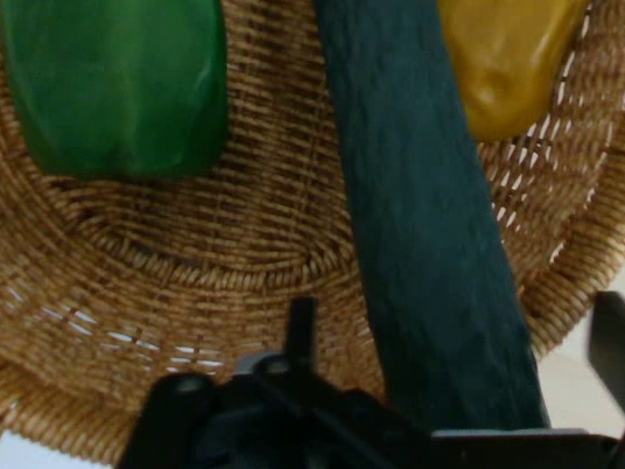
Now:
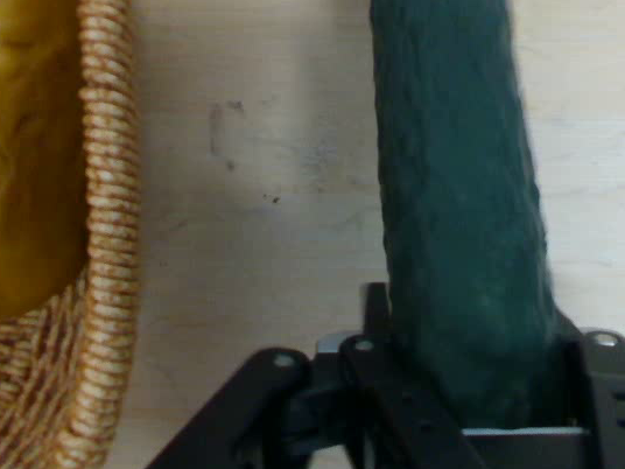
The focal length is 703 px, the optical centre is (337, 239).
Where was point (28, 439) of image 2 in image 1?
hidden
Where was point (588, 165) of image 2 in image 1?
out of view
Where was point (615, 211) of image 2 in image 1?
out of view
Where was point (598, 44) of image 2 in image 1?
out of view
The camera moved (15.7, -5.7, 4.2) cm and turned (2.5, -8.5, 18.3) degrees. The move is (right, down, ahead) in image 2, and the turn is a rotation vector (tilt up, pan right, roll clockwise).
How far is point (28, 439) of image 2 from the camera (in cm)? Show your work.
Same point in image 1: hidden, so can't triangulate
Depth ≈ 20.8 cm
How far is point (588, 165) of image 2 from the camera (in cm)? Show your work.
Same point in image 1: out of view, so can't triangulate
Depth ≈ 21.3 cm
